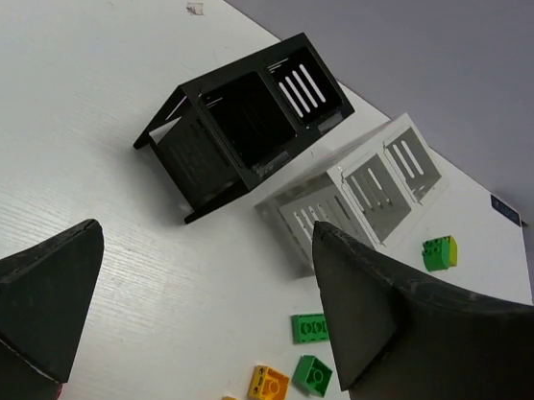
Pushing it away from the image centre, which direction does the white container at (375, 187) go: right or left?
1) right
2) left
1
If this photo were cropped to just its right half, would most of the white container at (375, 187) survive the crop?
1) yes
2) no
1
